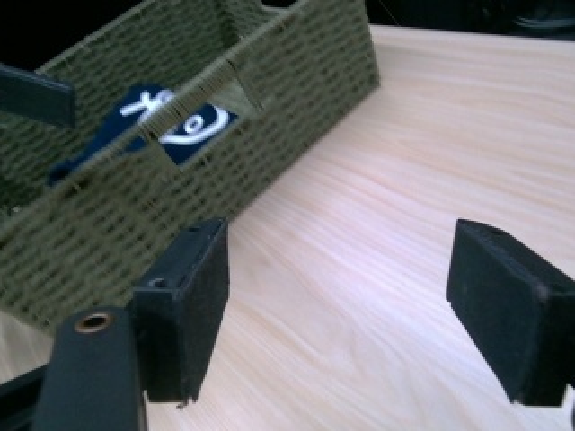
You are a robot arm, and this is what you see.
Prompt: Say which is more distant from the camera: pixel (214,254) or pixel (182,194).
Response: pixel (182,194)

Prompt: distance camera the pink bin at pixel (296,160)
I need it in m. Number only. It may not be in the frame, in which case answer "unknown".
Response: unknown

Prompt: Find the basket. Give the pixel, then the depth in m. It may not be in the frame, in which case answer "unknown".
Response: (193,162), 0.306 m

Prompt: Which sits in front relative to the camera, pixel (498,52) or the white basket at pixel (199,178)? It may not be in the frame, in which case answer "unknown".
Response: unknown

